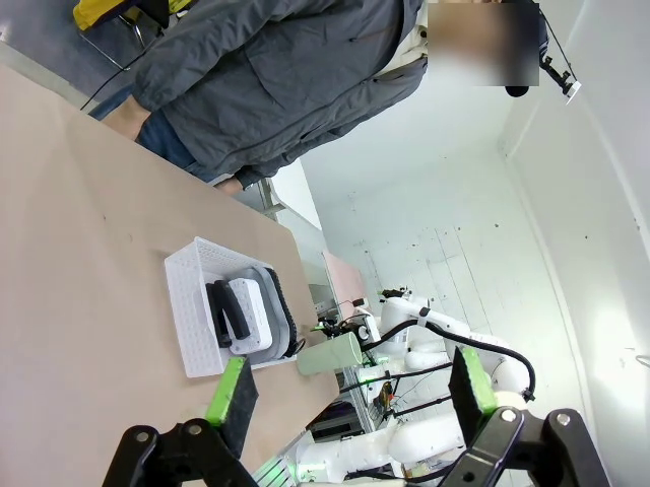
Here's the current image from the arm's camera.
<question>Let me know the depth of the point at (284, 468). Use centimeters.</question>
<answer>88.8</answer>
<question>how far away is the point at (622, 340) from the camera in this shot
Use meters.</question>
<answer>2.225</answer>
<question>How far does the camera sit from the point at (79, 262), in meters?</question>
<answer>0.381</answer>
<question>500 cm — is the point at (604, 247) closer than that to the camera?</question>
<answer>Yes</answer>
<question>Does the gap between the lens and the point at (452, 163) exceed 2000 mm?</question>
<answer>Yes</answer>
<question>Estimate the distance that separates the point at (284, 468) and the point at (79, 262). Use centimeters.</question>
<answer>79.9</answer>
